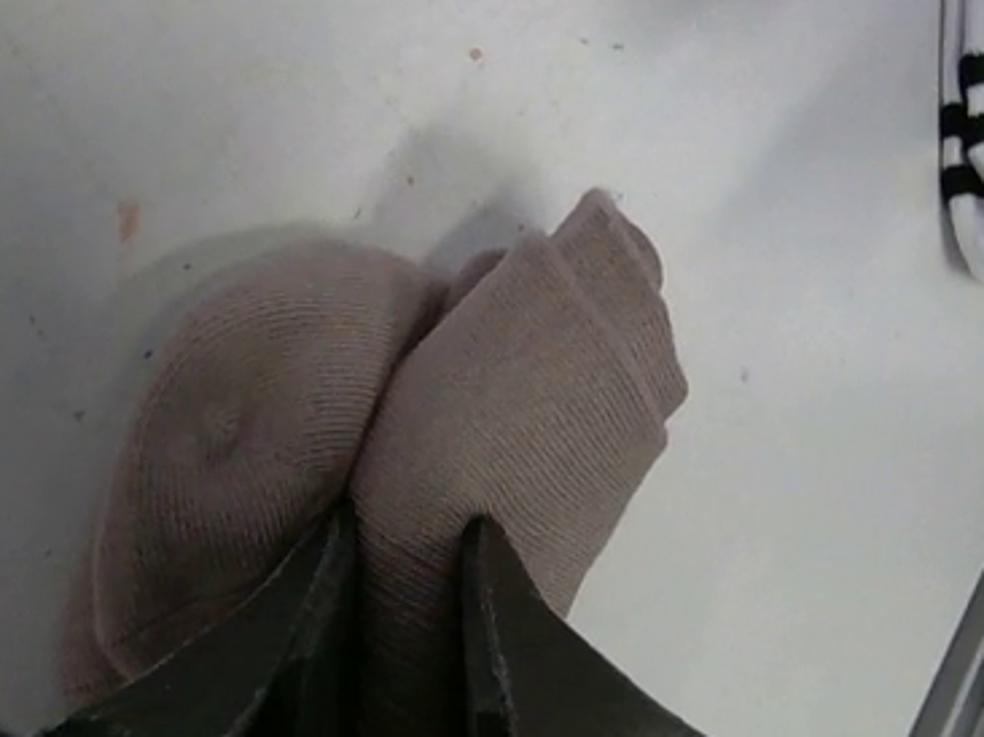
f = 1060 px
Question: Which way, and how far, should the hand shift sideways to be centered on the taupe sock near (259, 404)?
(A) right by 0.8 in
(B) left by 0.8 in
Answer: (B)

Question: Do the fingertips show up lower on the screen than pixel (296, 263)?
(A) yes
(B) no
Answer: (A)

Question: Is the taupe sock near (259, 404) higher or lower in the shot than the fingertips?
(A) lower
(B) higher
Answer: (B)

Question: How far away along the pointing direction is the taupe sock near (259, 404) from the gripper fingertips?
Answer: 0.3 in

